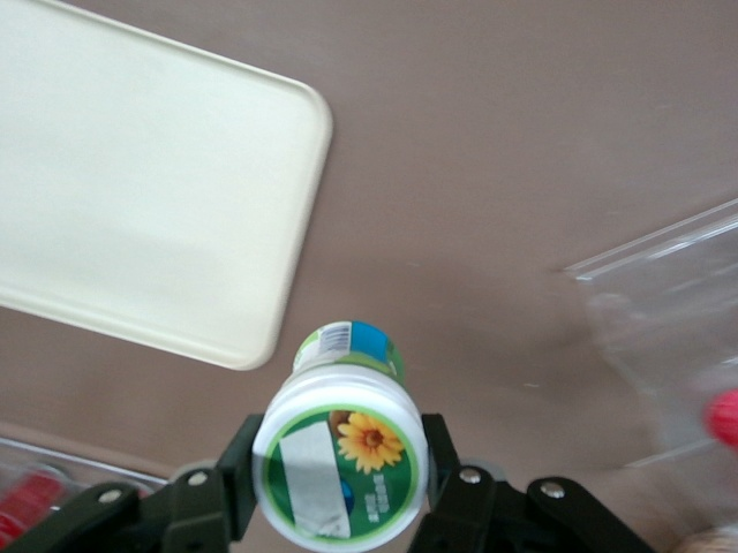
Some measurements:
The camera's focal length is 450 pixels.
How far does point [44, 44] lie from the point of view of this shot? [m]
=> 0.353 metres
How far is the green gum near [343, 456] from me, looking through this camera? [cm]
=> 12.9 centimetres
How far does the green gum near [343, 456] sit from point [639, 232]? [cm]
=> 38.3 centimetres
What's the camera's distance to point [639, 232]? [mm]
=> 402 millimetres
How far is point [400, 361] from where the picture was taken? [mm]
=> 207 millimetres
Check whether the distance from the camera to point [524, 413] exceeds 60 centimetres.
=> no
